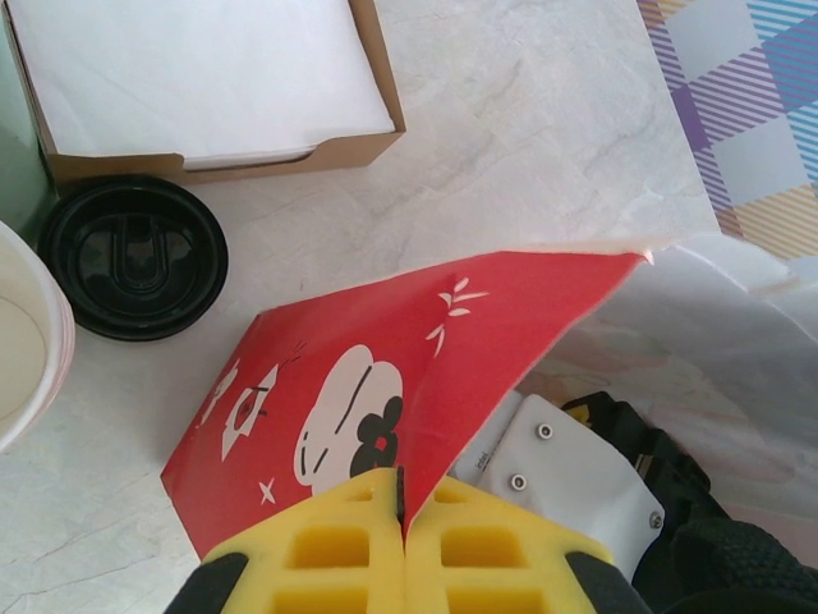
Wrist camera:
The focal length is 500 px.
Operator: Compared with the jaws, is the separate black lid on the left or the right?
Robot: The separate black lid is positioned to the gripper's left.
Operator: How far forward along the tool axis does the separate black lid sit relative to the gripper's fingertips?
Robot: For the fingertips to be even with the separate black lid, the arm must advance 7.7in.
